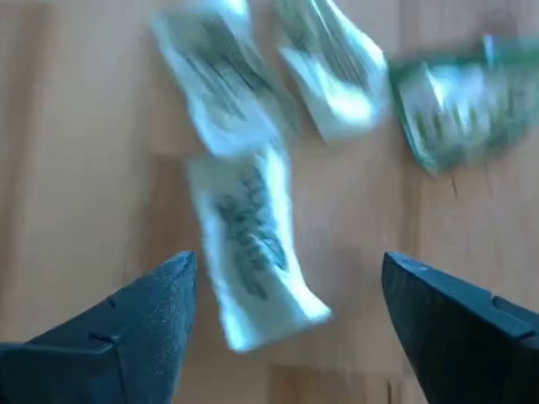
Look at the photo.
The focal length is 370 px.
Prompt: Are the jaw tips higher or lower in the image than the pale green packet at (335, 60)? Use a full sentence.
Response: The jaw tips are lower in the image.

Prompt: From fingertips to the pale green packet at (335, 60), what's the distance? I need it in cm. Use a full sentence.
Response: Distance from the claw tips to the pale green packet at (335, 60) is estimated at 7.0 centimetres.

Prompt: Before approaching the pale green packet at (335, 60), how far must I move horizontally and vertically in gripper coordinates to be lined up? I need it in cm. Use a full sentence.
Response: The sideways and vertical offset from the gripper's axis to the pale green packet at (335, 60) is 1.5 centimetres right and 5.8 centimetres up.

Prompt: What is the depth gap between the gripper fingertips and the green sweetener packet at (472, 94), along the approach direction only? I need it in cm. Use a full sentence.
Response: Measured along the approach axis, the fingertips are short of the green sweetener packet at (472, 94) by 2.6 centimetres.

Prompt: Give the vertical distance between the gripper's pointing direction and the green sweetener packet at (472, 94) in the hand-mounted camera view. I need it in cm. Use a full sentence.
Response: On the wrist cam picture, the green sweetener packet at (472, 94) is away from where the fingers aim, vertically, by 4.8 centimetres up.

